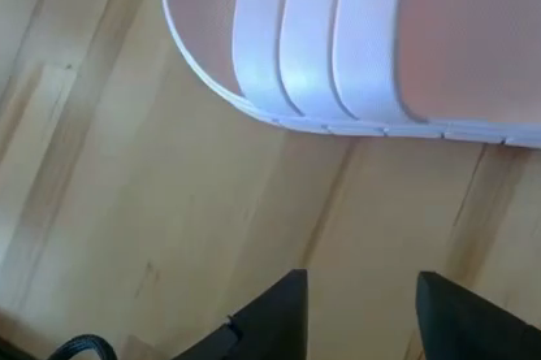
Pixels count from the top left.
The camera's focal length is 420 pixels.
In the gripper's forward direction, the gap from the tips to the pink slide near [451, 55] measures 10.8cm.
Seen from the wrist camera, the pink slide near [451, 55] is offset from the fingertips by 4.7cm to the right.
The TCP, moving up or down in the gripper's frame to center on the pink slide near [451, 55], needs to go 5.8cm up.
